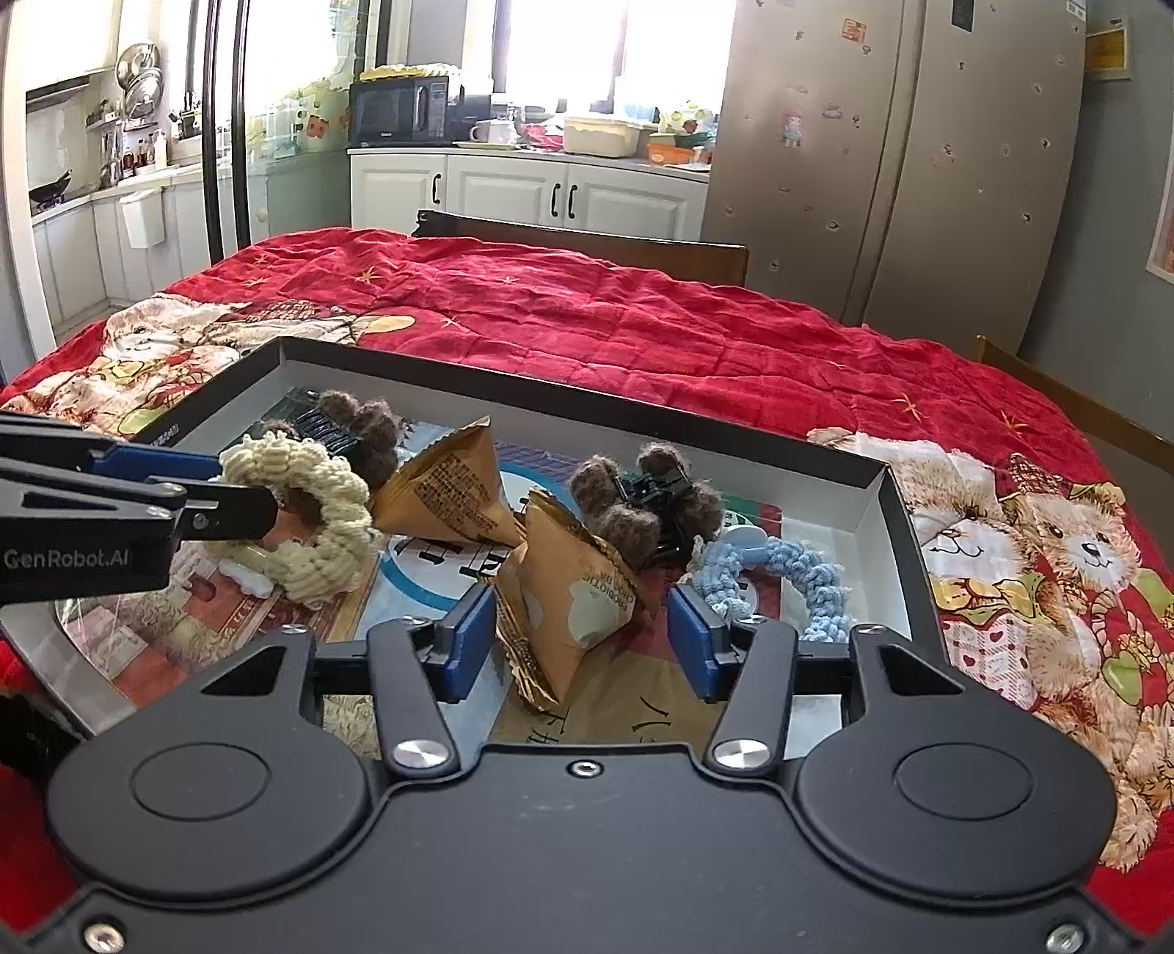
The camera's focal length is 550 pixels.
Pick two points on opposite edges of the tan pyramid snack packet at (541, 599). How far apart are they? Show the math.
Actual size: about 4.4 cm
Edges: (502, 641), (600, 538)
Size in pixels = sqrt((600 - 502)^2 + (641 - 538)^2) = 142 px
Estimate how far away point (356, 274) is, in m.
0.462
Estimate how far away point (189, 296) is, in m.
0.416
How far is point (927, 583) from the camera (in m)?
0.160
